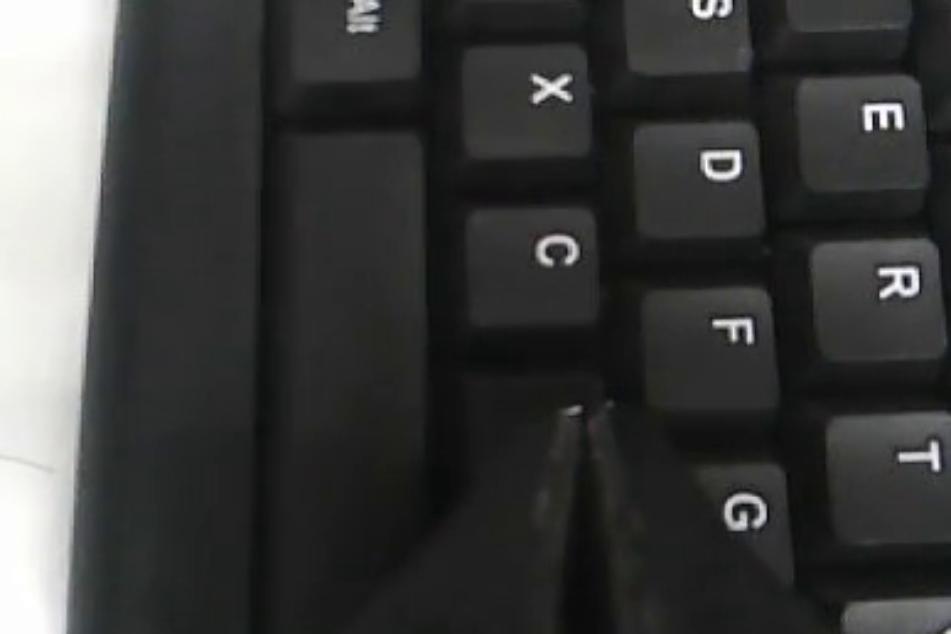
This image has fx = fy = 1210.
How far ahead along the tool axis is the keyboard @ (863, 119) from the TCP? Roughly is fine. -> 0.03 m
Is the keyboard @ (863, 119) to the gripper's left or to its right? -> right
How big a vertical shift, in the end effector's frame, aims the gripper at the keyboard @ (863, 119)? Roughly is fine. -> 0.04 m up
